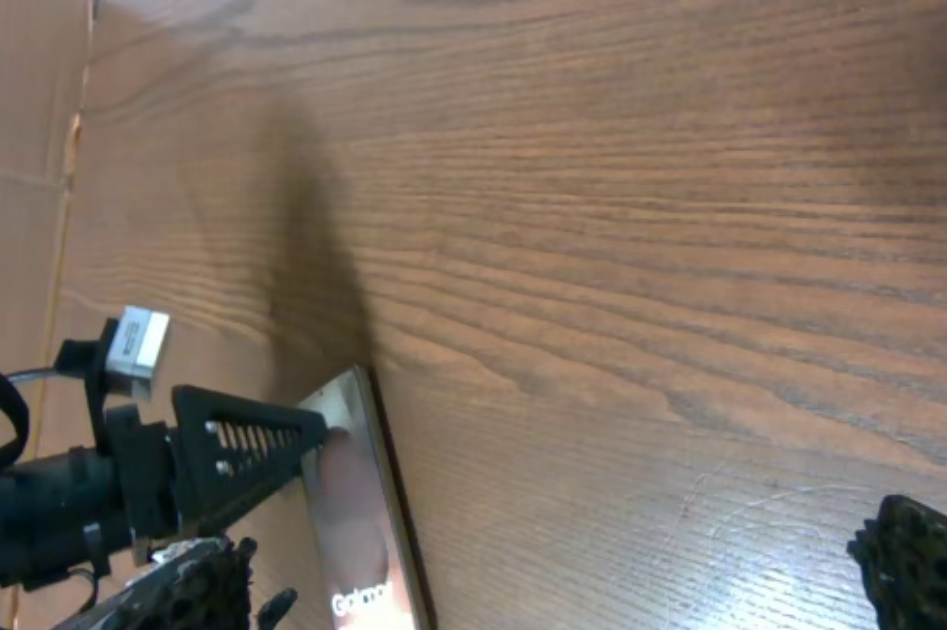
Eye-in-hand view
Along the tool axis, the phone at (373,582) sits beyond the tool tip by 193 millimeters.
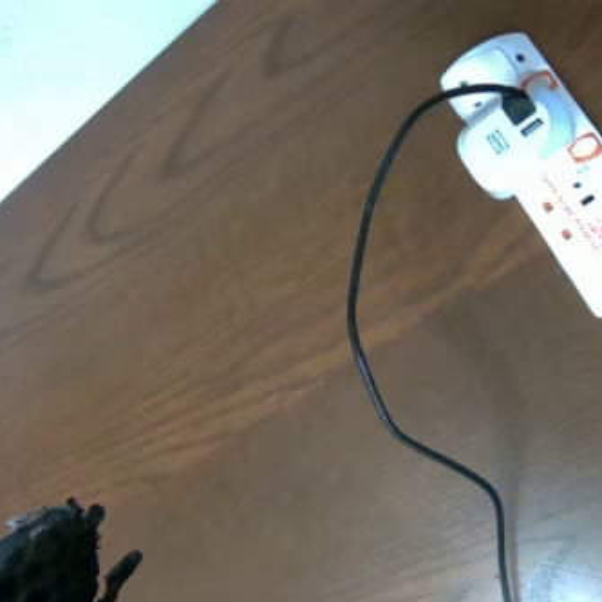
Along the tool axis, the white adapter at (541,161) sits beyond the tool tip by 303 millimeters.
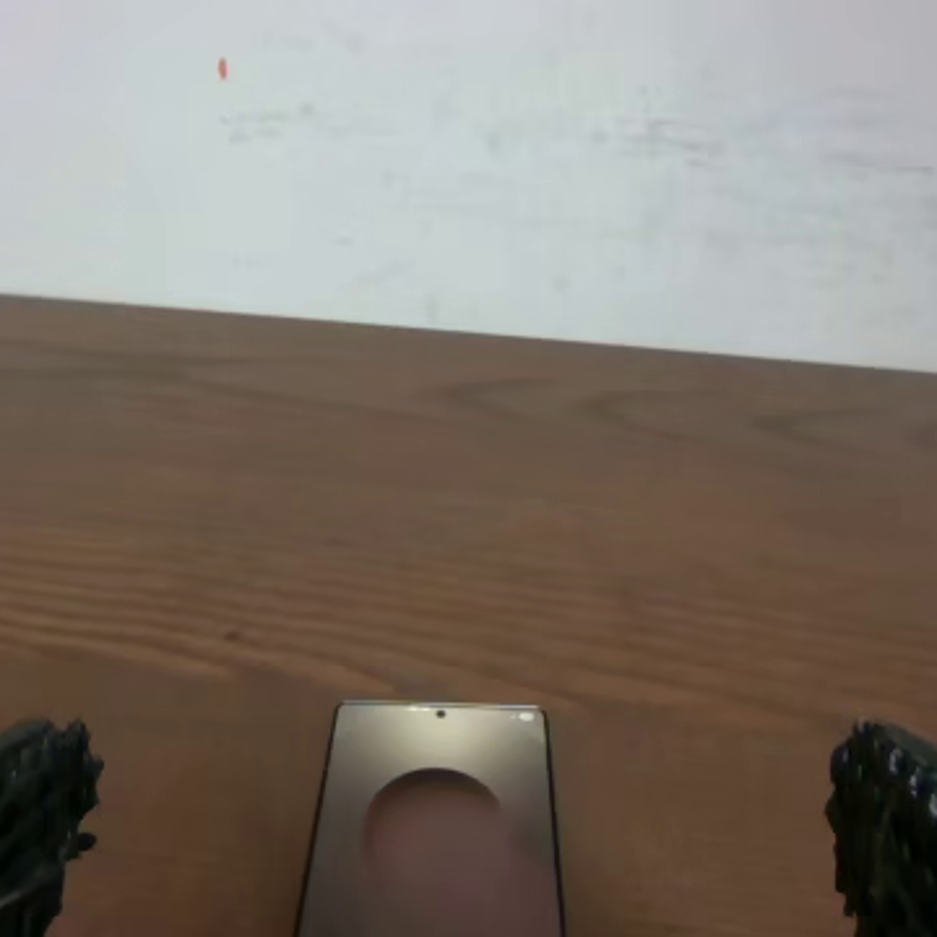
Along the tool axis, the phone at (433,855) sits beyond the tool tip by 113 millimeters.
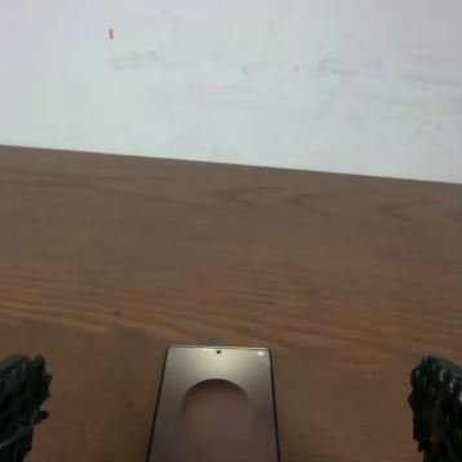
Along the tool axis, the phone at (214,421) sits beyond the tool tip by 113 millimeters.
